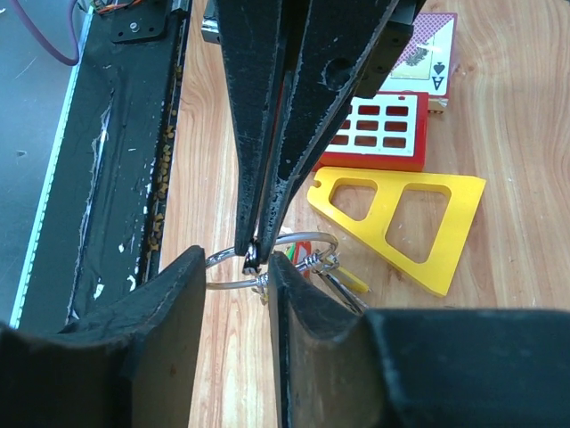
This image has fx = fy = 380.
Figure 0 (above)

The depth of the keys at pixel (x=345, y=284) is 310mm.
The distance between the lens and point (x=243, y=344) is 309mm.
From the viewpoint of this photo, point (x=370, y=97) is 162mm away.
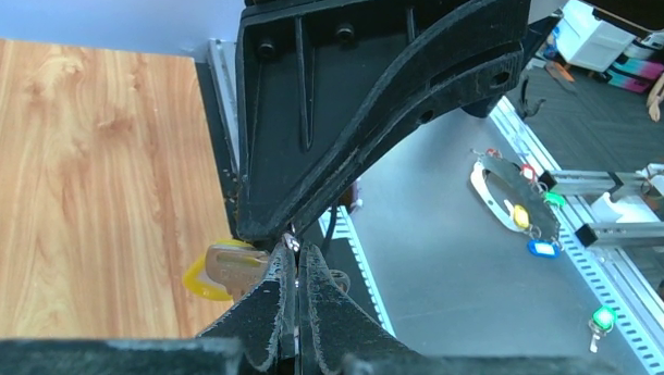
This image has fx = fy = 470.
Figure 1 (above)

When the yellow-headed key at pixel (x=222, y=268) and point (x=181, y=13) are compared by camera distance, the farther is point (x=181, y=13).
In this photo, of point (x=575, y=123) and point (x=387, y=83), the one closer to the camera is point (x=387, y=83).
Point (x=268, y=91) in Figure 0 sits 112mm from the camera.
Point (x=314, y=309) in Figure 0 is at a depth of 86mm.
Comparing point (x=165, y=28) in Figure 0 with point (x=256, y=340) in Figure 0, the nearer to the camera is point (x=256, y=340) in Figure 0.
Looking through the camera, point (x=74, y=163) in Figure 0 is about 389mm away.
